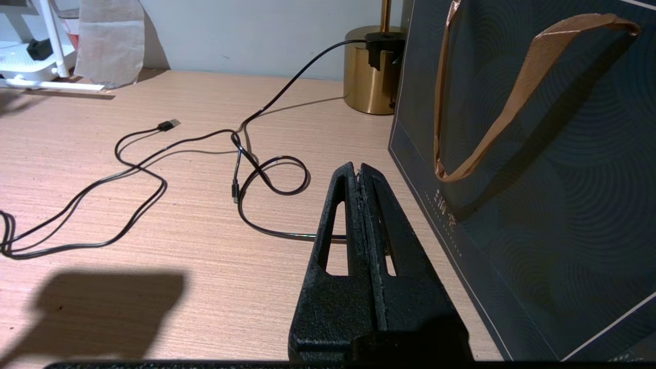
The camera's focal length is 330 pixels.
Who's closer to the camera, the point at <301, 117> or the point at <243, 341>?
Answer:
The point at <301, 117> and the point at <243, 341> differ in depth, and the closer of them is the point at <243, 341>.
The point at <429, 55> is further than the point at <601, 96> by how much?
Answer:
The difference in camera distance, the point at <429, 55> minus the point at <601, 96>, is 5.7 in.
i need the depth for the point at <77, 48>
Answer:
In camera coordinates, the point at <77, 48> has a depth of 20.1 in.
